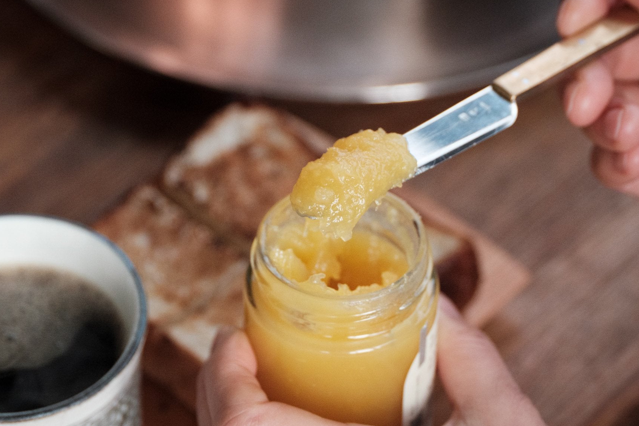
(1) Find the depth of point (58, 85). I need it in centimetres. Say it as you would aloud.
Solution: sixty-four centimetres
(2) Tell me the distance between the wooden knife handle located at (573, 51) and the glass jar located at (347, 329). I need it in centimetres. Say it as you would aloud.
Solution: fifteen centimetres
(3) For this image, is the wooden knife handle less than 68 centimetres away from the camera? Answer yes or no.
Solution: yes
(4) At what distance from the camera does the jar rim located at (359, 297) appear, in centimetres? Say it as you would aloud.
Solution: thirty-seven centimetres
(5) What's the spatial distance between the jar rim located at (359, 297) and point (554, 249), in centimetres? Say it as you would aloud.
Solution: twenty-three centimetres
